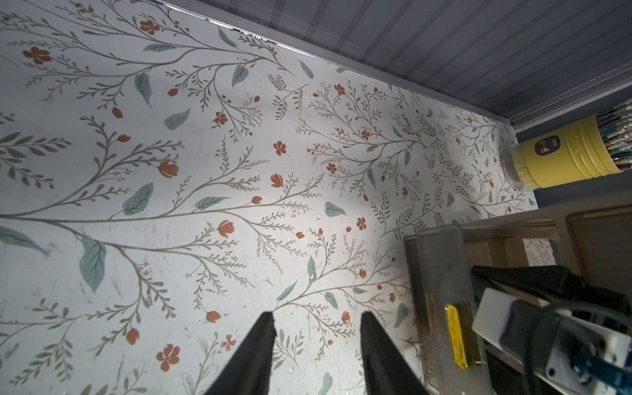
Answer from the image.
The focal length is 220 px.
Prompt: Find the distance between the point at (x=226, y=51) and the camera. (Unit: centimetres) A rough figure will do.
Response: 26 cm, roughly.

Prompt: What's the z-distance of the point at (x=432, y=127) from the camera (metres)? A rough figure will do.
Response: About 0.43 m.

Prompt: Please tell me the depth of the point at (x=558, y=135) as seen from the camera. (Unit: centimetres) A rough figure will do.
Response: Depth: 45 cm.

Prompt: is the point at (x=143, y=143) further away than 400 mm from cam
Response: nope

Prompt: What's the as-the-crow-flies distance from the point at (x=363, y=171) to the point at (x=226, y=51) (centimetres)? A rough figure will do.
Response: Estimated: 22 cm.

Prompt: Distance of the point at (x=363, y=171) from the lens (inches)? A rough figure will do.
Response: The depth is 13 in.

